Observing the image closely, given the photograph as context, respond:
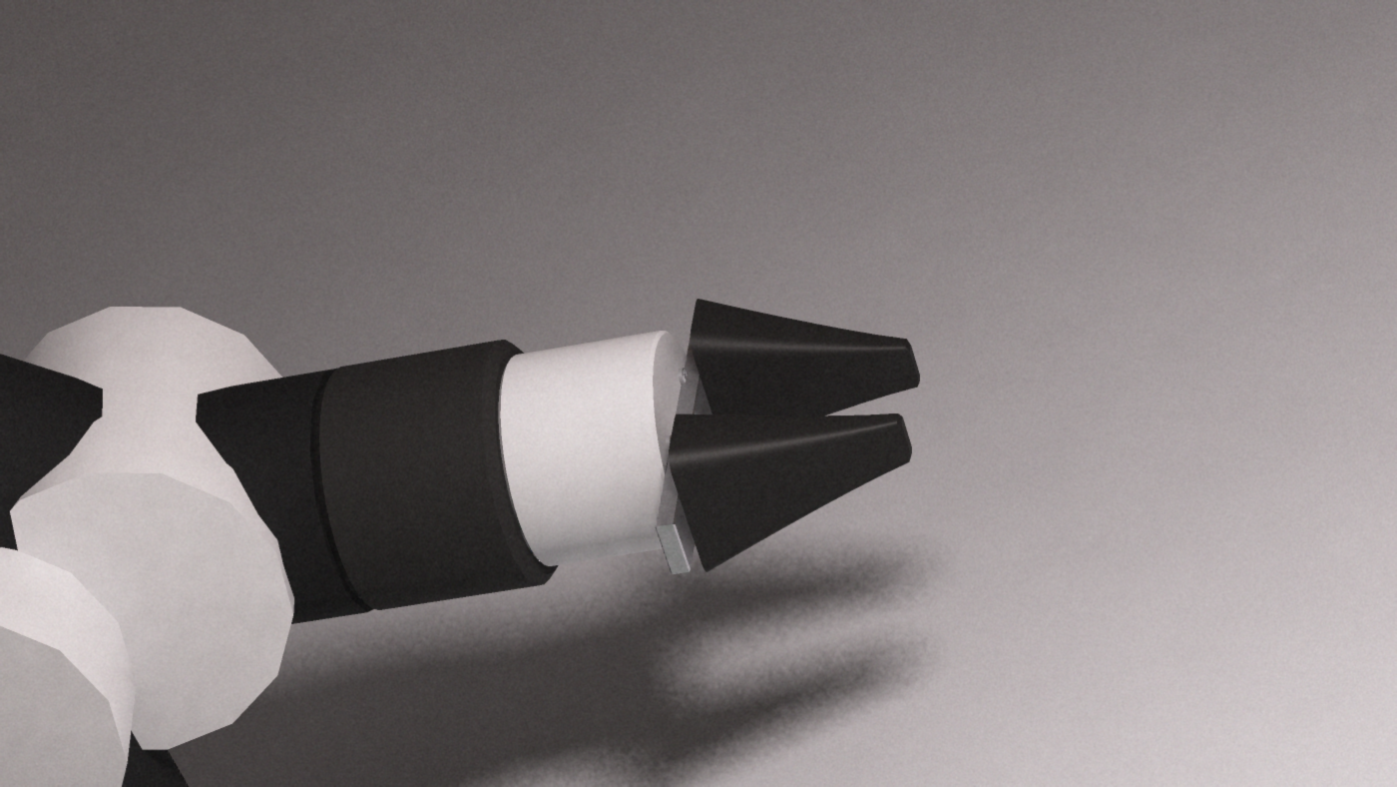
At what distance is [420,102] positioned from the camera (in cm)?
198.5

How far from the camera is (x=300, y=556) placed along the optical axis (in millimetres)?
1344

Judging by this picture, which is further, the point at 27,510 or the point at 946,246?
the point at 946,246

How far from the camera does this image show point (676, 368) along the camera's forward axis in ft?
4.444

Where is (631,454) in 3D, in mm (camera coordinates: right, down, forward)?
(-20, 18, 1321)

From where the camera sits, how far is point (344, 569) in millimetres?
1345

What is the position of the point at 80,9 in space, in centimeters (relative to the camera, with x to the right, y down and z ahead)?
(-30.7, -19.1, 225.6)

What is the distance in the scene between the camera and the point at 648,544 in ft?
4.401

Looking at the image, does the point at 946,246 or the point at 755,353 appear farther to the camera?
the point at 946,246

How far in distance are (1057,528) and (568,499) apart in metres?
0.217

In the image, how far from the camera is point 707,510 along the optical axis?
4.308 ft

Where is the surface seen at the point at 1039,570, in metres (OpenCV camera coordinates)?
(0.110, 0.057, 1.463)

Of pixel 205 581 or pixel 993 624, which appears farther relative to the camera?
pixel 993 624

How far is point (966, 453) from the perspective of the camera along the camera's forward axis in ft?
5.062

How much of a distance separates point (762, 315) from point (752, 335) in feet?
0.036

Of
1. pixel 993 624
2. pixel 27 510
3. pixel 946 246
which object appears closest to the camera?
pixel 27 510

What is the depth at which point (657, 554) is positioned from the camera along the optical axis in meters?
1.571

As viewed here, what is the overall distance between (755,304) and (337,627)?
205 mm

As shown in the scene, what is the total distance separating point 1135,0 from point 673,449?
1.759ft

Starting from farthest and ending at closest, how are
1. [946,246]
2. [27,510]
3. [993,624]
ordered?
[946,246], [993,624], [27,510]

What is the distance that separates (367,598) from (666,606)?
20.4 cm

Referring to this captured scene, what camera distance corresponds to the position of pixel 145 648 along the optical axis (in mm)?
1351

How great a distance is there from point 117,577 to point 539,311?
0.450m
